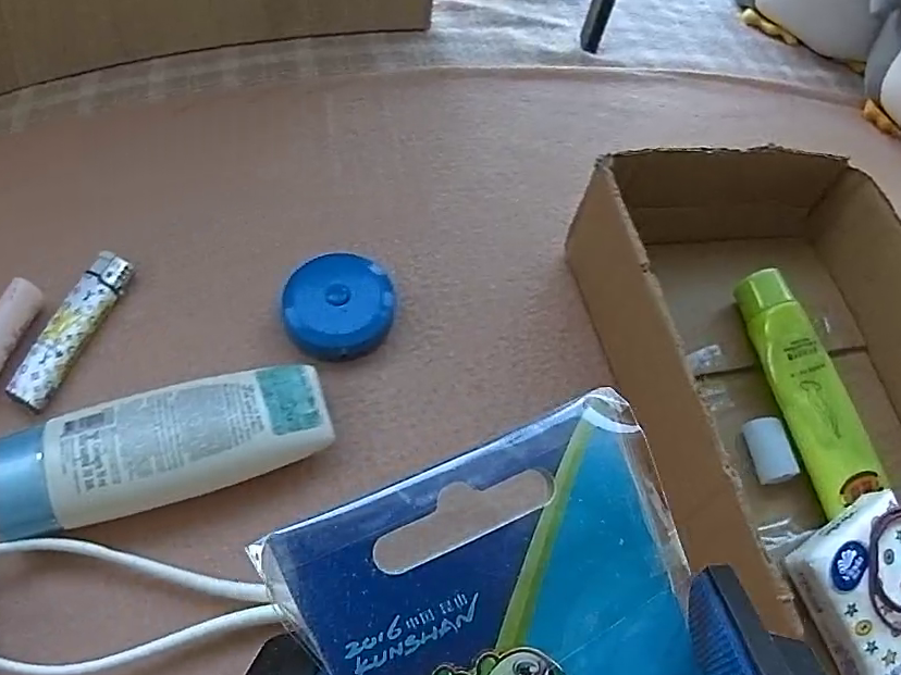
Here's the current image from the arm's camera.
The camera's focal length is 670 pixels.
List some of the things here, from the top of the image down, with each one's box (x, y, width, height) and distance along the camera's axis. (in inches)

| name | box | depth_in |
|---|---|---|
| floral lighter | [5, 251, 129, 161] | 9.2 |
| blue round lid | [281, 252, 115, 109] | 10.8 |
| green tube | [733, 268, 153, 250] | 11.4 |

